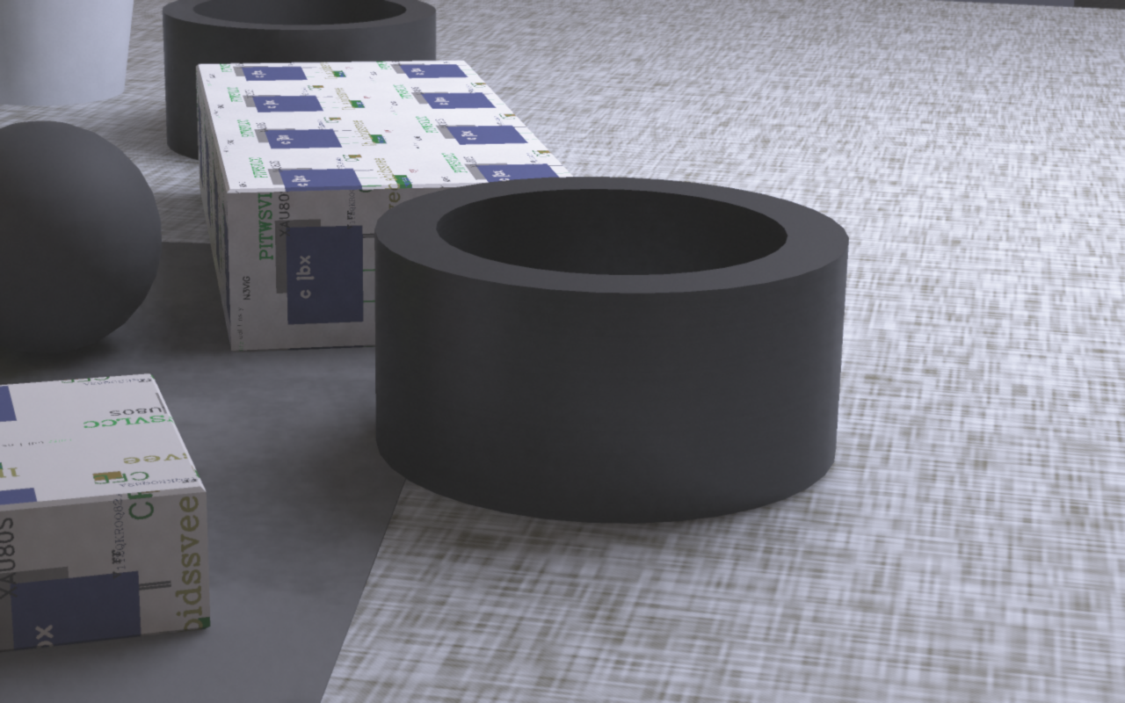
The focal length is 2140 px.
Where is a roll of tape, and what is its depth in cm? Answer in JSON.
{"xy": [608, 351], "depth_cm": 41.8}
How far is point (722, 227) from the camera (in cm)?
49.1
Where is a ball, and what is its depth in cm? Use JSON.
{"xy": [71, 237], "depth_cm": 49.8}
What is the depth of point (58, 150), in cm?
50.4
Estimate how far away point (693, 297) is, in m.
0.42
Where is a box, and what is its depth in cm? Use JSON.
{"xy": [332, 181], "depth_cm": 52.9}
